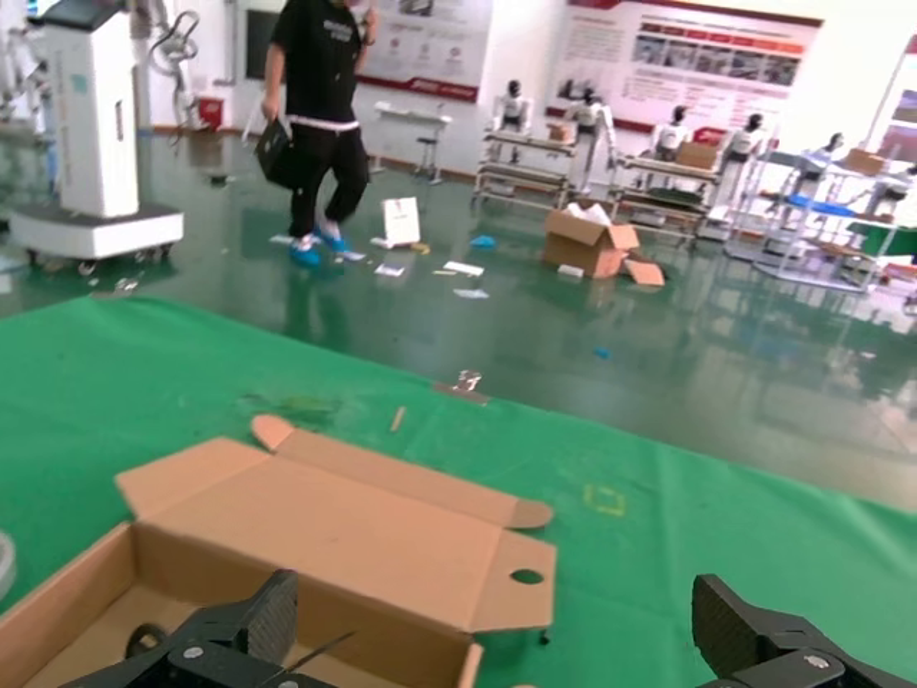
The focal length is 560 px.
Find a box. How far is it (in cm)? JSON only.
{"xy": [406, 555], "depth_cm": 41.0}
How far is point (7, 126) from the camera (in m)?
4.830
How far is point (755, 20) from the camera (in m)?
5.777
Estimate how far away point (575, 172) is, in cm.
663.4
